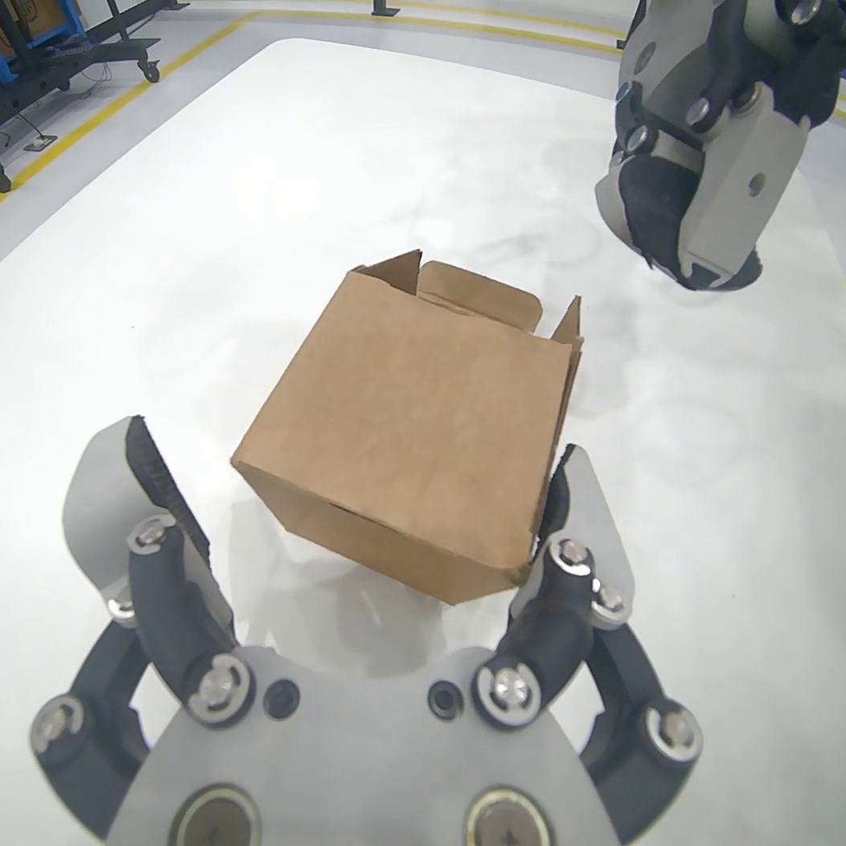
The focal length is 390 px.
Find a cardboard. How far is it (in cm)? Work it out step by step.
Position in the image: (404, 439)
Opposite edges: (279, 379), (550, 462)
Span in pixels = √((550 − 279)² + (462 − 379)²) = 283 px
Physical span ≈ 8.2 cm
Distance = focal length × physical span / span in pixels = 390 × 8.2 / 283 = 11.3 cm
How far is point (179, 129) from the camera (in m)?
0.330
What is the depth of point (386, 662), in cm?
15.0
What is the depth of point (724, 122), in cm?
9.7
